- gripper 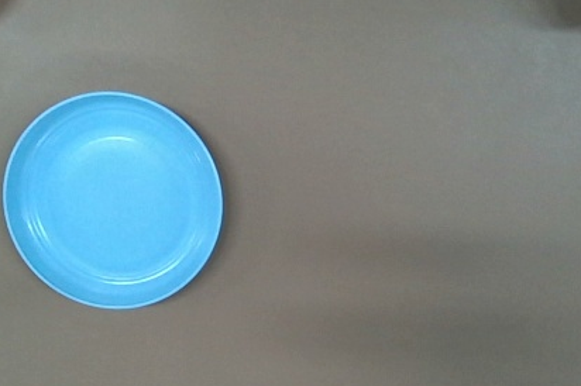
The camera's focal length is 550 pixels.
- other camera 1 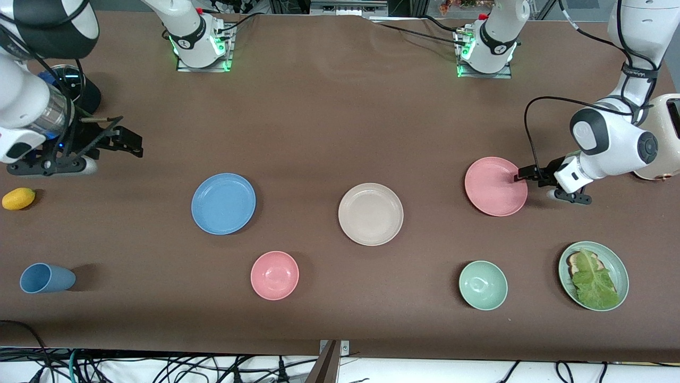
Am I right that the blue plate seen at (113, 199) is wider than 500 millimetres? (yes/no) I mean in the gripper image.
no

